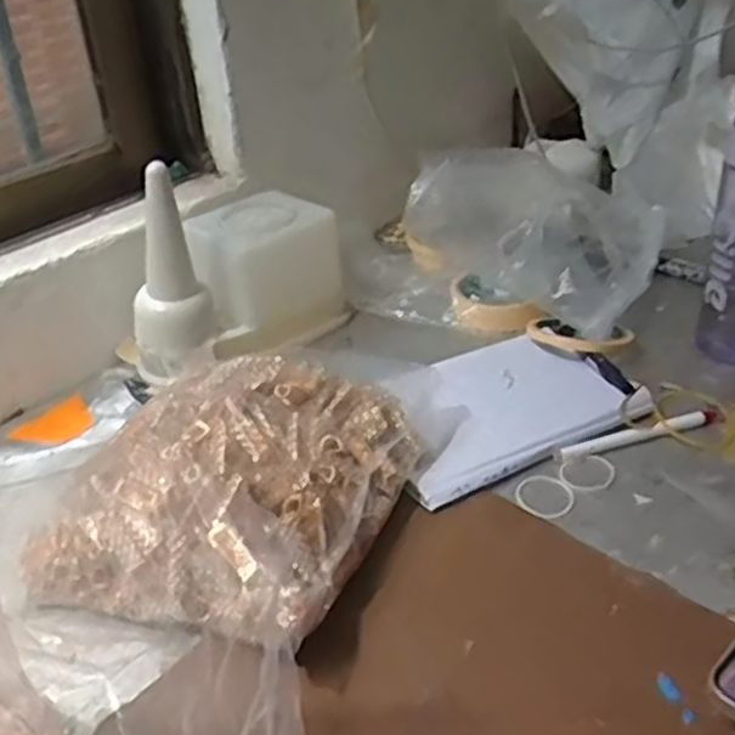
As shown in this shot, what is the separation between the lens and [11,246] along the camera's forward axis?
2.434 feet

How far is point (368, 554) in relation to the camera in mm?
540

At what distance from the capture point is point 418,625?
51.7cm

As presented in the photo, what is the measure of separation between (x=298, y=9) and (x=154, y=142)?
0.639ft

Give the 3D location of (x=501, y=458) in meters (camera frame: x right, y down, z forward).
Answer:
(0.098, 0.067, 0.630)

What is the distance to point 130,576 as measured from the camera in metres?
0.510

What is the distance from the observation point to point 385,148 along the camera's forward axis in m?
0.990

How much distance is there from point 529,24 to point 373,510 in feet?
2.318

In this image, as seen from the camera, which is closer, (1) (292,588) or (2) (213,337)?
(1) (292,588)

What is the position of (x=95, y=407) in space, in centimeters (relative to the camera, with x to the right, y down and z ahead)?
(-23.5, 3.5, 73.8)

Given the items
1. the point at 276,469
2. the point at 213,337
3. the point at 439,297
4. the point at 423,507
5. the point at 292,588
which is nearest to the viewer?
the point at 292,588

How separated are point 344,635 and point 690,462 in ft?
0.943

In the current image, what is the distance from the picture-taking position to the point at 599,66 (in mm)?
1006

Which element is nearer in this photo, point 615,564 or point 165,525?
point 165,525

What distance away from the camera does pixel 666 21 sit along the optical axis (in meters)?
1.018

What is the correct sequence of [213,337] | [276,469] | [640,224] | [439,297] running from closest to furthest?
[276,469] < [213,337] < [439,297] < [640,224]

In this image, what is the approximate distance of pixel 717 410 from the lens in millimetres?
683

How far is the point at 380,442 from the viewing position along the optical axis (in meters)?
0.614

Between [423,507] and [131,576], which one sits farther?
[423,507]

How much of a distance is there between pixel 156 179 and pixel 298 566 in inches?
13.77

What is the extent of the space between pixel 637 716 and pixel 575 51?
2.612 ft

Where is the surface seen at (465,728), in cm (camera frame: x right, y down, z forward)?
(5.3, 19.3, 46.0)

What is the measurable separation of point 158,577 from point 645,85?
0.800 metres
